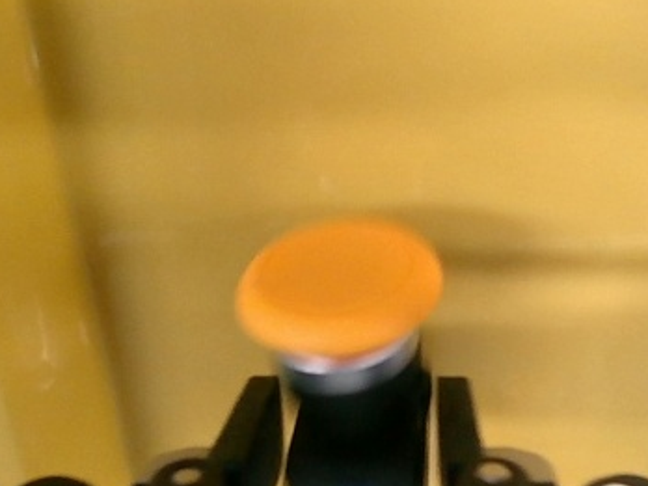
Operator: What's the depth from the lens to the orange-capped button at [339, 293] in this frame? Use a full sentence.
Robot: The z-distance from the camera to the orange-capped button at [339, 293] is 0.129 meters.
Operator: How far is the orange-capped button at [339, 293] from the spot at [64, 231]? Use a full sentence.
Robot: The distance from the orange-capped button at [339, 293] to the spot at [64, 231] is 0.081 meters.
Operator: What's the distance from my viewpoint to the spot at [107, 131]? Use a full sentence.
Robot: From where the picture was taken, the spot at [107, 131] is about 0.168 meters away.
